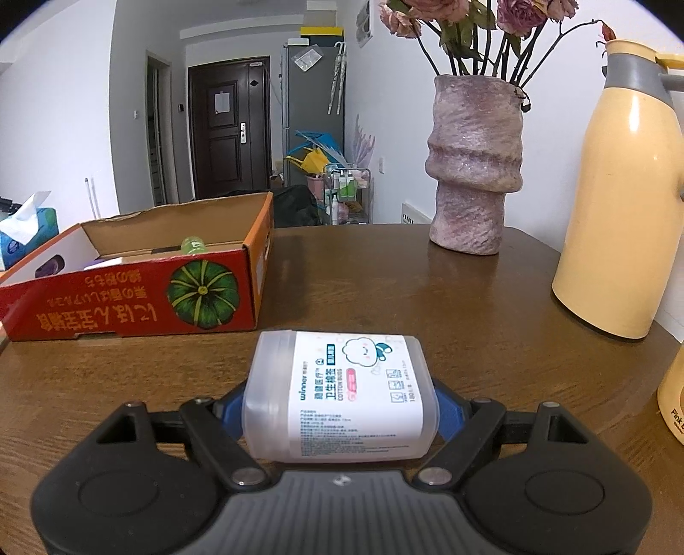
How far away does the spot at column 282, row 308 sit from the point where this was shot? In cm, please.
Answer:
27.8 centimetres
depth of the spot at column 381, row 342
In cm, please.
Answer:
14.3 centimetres
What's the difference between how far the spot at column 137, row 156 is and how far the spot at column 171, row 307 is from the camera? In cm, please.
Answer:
209.3 centimetres
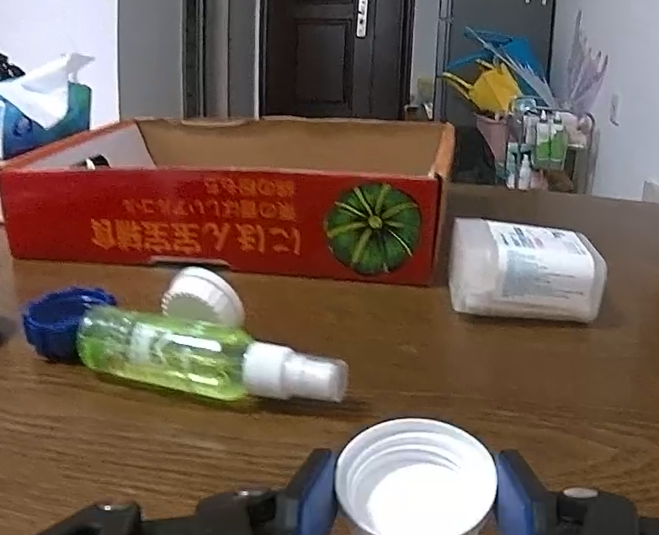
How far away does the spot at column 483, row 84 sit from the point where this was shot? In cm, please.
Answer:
254.0 centimetres
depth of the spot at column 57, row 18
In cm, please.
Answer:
259.8 centimetres
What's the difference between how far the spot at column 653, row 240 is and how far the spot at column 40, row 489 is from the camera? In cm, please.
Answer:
27.4 centimetres
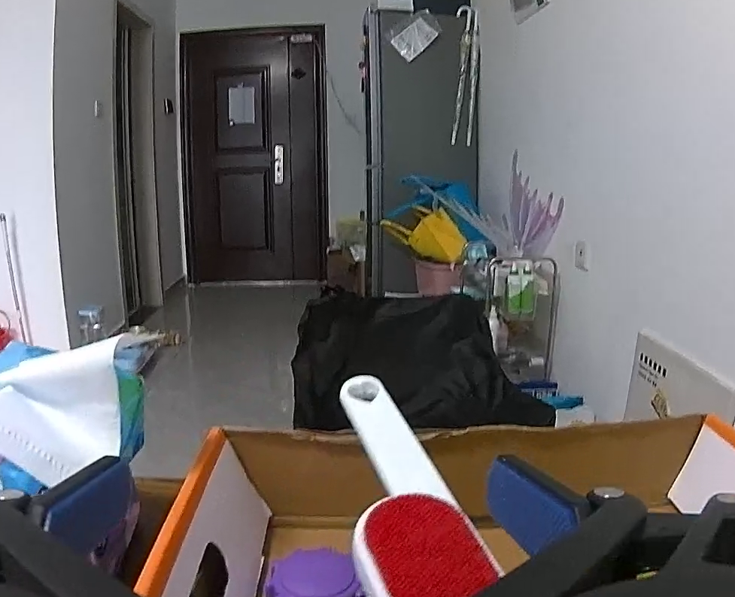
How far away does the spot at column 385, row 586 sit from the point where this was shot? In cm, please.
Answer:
20.0 centimetres
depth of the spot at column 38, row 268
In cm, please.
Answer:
222.8 centimetres
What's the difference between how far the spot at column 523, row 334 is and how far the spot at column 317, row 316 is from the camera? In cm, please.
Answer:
61.7 centimetres
